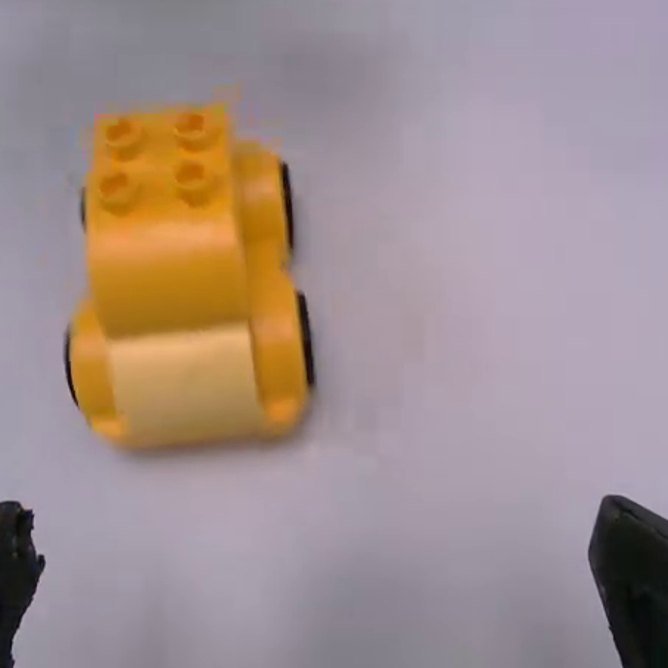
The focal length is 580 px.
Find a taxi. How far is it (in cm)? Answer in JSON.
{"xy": [182, 276], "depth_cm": 12.6}
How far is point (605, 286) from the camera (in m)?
0.18
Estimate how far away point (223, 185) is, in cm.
13.4
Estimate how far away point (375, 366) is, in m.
0.17
